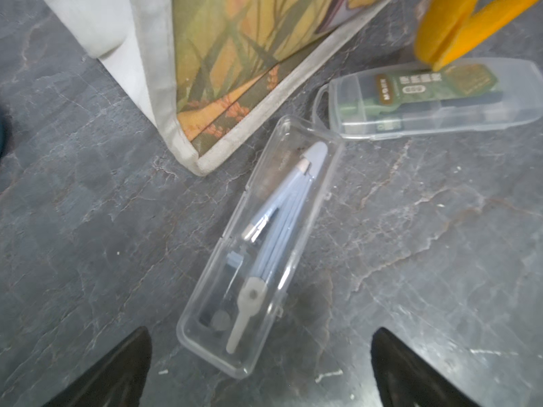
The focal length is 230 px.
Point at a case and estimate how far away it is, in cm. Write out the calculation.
Pixel: (236, 301)
Edges: (208, 361), (321, 130)
Size in pixels = √((321 − 208)² + (361 − 130)²) = 257 px
Physical size ≈ 14.7 cm
Distance from the camera = focal length × physical size / size in pixels = 230 × 14.7 / 257 = 13.2 cm
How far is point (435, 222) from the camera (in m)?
0.14
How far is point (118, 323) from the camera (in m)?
0.14
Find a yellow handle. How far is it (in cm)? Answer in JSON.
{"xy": [453, 30], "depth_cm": 9.9}
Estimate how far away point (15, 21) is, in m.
0.20
